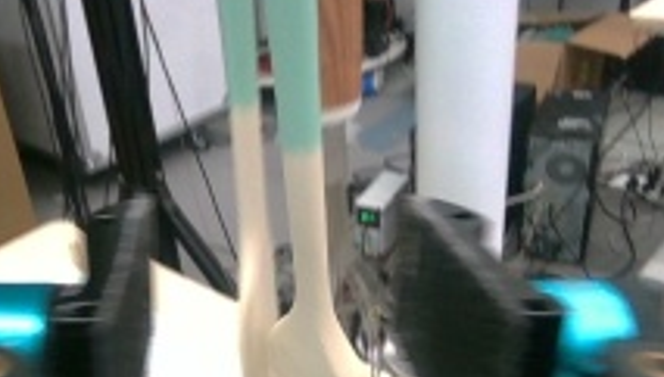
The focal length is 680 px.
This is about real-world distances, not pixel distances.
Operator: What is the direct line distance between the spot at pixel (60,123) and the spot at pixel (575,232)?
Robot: Roughly 1.23 m.
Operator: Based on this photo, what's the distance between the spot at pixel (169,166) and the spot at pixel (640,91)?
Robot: Around 1.77 m.
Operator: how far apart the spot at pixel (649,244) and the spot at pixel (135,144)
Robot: Around 1.30 m.
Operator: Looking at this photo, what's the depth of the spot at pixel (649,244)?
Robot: The camera is 1.85 m from the spot at pixel (649,244).
